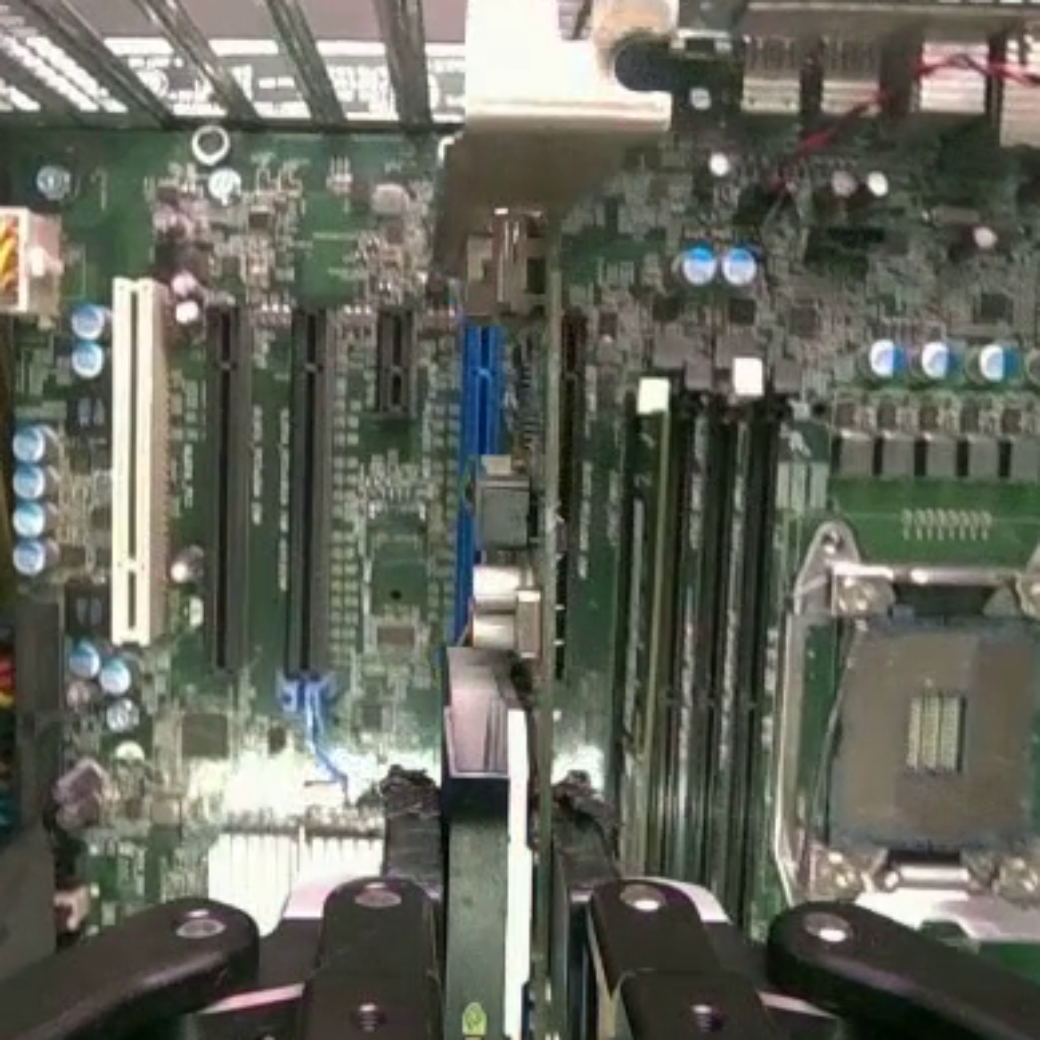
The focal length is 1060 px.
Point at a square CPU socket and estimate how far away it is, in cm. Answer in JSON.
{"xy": [942, 731], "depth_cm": 26.2}
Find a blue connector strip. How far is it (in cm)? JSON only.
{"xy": [477, 380], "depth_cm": 24.7}
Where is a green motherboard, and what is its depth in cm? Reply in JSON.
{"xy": [391, 560], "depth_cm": 26.1}
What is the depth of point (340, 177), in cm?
25.5
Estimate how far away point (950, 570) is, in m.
0.25
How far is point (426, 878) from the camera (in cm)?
12.2
